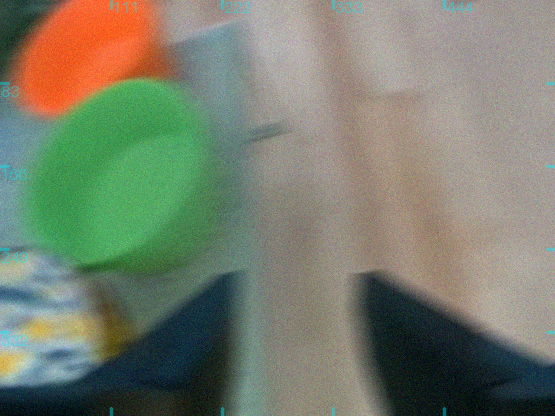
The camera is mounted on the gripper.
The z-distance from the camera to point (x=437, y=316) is 8.2 centimetres.
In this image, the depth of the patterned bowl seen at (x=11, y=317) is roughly 23.0 centimetres.
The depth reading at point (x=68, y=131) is 29.3 centimetres.
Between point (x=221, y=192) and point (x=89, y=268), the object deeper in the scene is point (x=221, y=192).
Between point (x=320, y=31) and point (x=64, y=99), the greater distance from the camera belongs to point (x=320, y=31).
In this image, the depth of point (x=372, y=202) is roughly 40.6 centimetres.
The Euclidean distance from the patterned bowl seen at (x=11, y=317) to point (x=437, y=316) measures 22.4 centimetres.
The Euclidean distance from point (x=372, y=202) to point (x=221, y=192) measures 16.9 centimetres.
